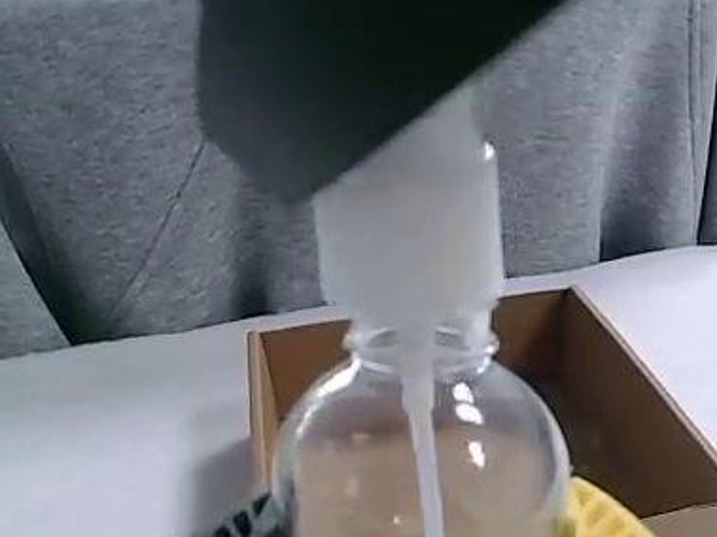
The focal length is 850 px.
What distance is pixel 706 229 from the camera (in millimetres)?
510

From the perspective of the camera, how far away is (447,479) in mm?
101

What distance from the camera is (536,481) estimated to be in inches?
4.13

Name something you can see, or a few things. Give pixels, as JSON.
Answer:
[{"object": "clear bottle", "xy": [424, 464]}]

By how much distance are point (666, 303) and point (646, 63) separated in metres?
0.127

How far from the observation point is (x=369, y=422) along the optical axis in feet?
0.339

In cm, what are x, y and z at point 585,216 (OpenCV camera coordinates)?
(12.8, -2.9, 48.0)

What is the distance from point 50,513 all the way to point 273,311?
168 millimetres

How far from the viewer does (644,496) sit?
0.310 meters

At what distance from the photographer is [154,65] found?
0.404m

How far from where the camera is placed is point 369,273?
97 mm

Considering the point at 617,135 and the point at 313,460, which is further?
the point at 617,135

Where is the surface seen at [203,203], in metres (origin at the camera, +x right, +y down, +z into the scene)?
(-0.078, -0.033, 0.440)

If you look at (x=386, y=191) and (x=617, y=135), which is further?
(x=617, y=135)

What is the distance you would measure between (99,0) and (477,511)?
0.353 metres

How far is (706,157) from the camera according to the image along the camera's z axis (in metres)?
0.491

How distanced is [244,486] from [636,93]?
0.291 meters

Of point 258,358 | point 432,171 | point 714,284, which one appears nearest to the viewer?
point 432,171
